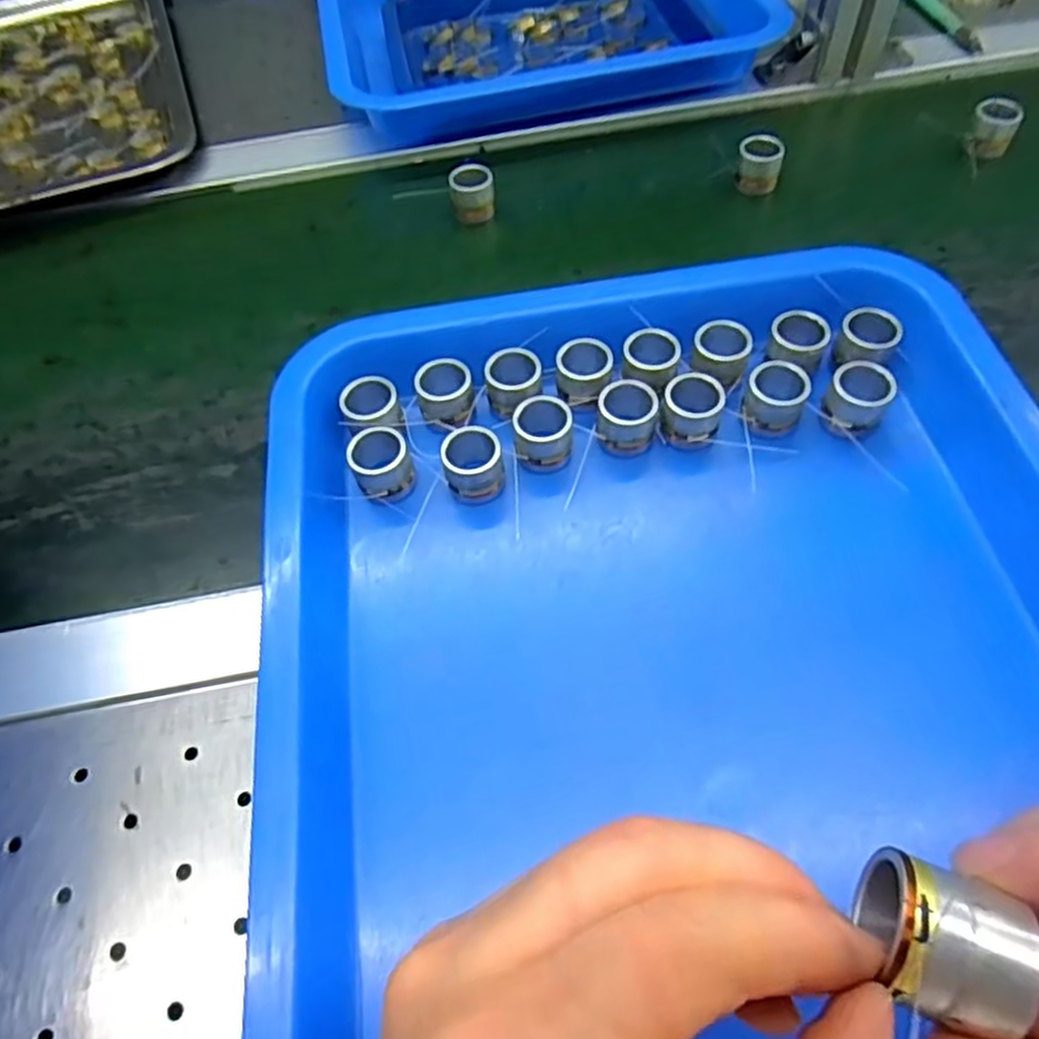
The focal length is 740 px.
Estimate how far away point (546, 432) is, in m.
0.304
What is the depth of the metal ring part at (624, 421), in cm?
31.8
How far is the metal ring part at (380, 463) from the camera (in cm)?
31.3
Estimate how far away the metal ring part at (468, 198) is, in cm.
43.3
